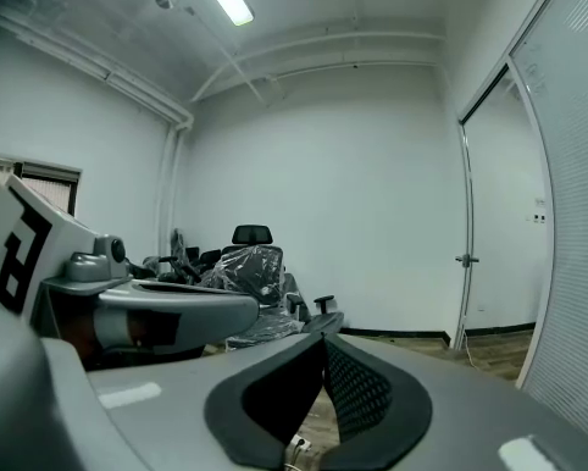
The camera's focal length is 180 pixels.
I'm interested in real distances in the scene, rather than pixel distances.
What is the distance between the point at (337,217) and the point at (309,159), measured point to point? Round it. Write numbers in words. Seventy centimetres.
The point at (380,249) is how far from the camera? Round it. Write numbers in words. One hundred fifty-seven centimetres.
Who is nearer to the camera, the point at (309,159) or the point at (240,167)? The point at (309,159).
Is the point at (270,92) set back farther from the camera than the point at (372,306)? Yep.
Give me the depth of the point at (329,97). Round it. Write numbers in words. One hundred eighty centimetres.
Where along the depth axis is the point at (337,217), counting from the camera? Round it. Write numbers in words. One hundred seventy-four centimetres.
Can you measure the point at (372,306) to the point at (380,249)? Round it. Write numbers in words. Fifty-six centimetres.
